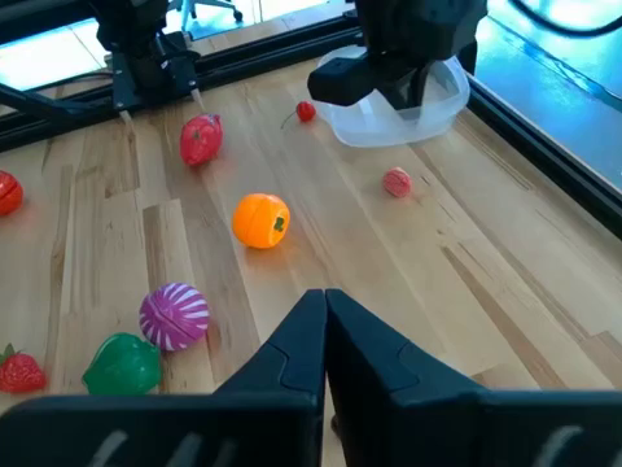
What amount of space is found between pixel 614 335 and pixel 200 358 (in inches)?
12.41

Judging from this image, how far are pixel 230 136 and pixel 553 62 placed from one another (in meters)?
2.237

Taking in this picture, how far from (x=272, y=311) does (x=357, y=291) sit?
0.075m

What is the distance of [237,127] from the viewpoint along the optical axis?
1.806ft

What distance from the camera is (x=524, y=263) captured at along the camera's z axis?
1.203 feet

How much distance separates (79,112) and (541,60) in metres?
2.322

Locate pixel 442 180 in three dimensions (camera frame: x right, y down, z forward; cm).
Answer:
(13.5, -5.4, 44.4)

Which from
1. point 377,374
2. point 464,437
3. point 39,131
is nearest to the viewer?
point 464,437

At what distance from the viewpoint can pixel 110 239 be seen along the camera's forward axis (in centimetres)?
44.2

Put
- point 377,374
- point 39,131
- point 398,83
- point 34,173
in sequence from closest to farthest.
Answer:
1. point 377,374
2. point 398,83
3. point 34,173
4. point 39,131

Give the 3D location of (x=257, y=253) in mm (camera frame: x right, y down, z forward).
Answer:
(-52, 20, 408)

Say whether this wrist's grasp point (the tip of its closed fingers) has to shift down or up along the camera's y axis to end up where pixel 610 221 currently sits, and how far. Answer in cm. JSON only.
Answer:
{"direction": "up", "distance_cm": 3.0}

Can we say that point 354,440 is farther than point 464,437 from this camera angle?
Yes

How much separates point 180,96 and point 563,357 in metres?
0.556

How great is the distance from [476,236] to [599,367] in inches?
5.40

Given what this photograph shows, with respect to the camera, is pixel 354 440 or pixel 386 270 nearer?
pixel 354 440

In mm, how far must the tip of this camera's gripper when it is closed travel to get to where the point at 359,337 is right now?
32

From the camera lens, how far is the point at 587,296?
0.340m

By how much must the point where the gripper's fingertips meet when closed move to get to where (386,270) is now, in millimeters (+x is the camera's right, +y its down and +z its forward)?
(62, 13, 270)

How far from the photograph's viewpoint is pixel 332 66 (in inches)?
15.12

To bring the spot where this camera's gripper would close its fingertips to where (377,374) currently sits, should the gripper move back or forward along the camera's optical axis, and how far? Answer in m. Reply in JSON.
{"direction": "back", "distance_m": 0.045}

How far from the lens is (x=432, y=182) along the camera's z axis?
0.444m

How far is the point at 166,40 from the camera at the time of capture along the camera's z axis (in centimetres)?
60.1

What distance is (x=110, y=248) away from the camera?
1.423ft

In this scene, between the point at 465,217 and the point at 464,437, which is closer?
the point at 464,437

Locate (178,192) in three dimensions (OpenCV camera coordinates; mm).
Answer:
(-153, -47, 480)

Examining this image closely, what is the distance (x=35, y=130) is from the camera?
0.584 m
